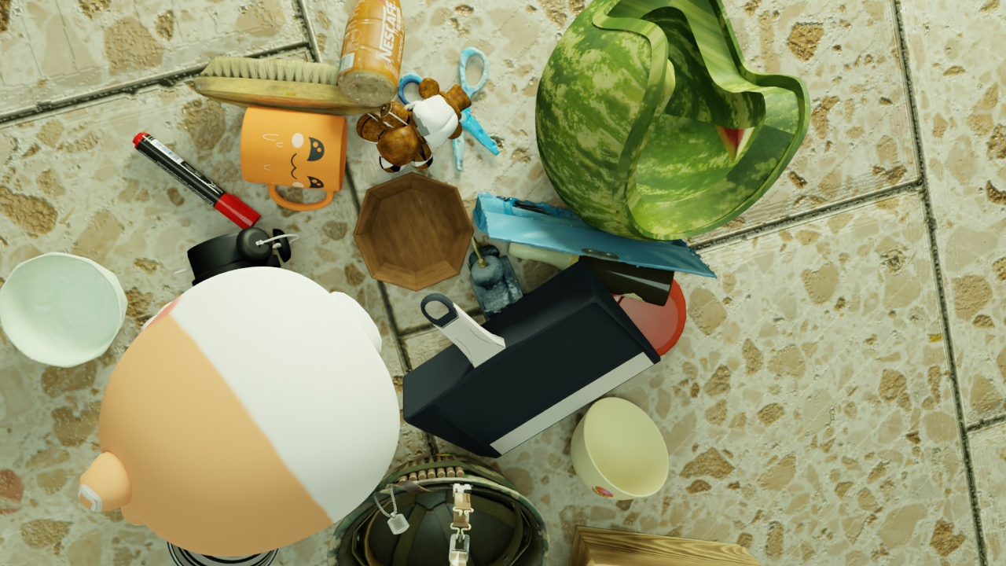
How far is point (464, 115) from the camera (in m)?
0.788
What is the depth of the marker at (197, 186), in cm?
76.6
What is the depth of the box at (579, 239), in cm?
75.2
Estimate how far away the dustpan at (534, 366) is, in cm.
73.6
